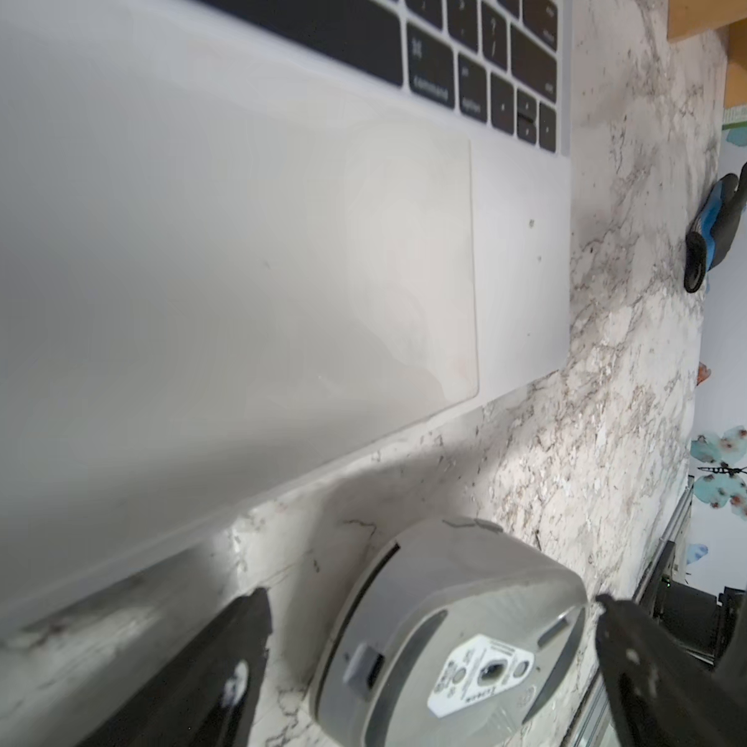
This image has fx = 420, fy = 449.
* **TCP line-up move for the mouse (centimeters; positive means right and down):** [0.5, 1.4]
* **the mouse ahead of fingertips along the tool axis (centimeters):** 0.6
